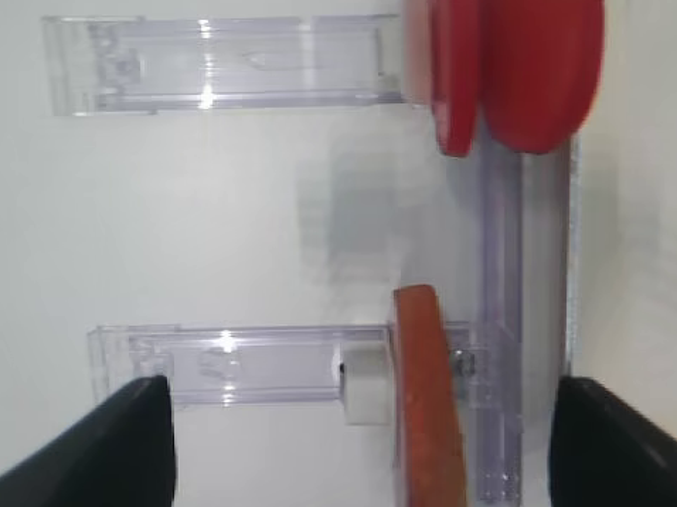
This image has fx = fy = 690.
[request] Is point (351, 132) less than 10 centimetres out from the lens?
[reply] No.
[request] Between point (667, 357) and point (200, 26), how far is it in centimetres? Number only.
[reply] 24.3
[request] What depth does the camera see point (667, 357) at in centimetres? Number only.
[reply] 30.3
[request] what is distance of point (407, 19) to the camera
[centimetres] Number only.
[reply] 23.3
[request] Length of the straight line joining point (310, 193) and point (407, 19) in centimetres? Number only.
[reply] 8.6
